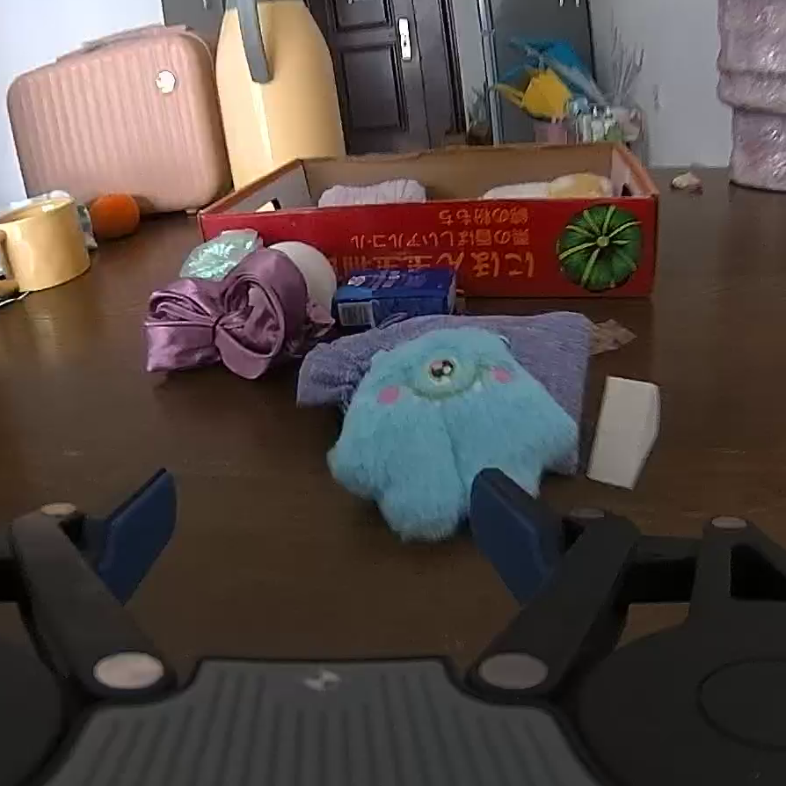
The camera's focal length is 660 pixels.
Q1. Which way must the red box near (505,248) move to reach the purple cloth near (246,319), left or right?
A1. Left

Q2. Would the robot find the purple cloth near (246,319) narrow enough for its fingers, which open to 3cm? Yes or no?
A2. No

